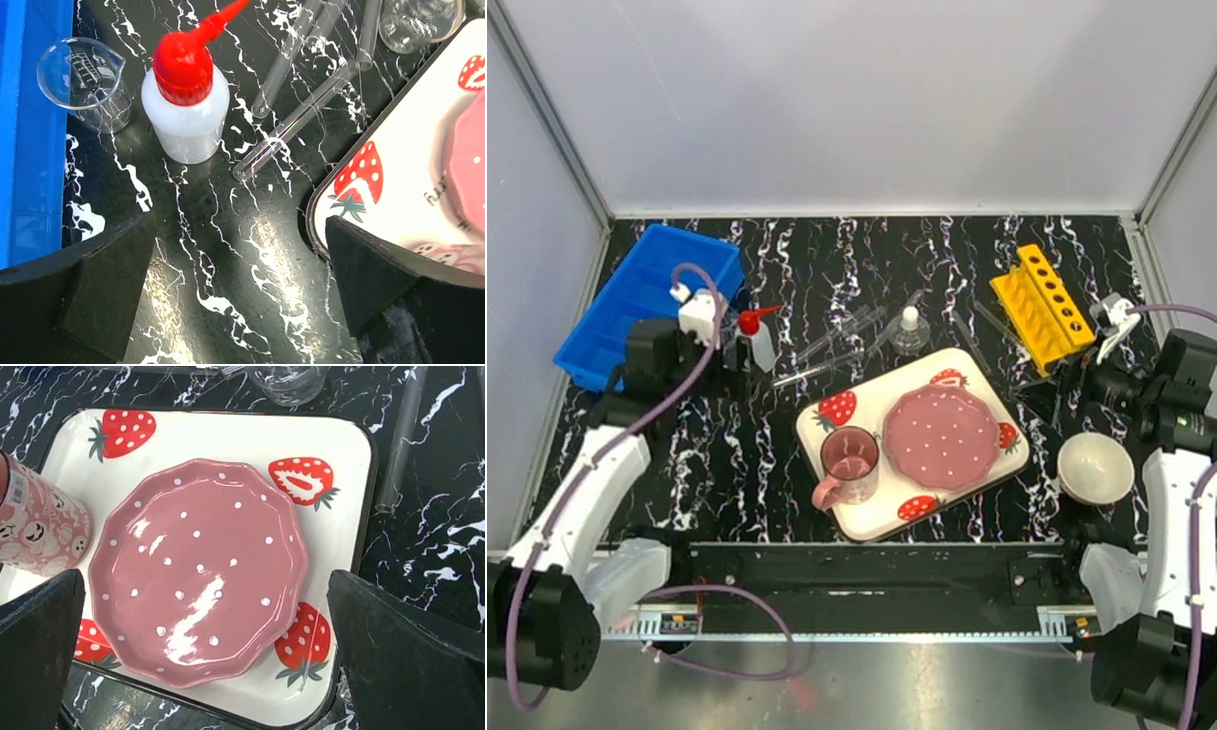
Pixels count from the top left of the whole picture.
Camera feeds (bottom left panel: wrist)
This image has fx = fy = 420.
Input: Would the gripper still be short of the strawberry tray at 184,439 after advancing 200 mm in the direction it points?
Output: Yes.
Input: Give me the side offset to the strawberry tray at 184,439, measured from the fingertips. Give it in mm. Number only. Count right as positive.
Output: -23
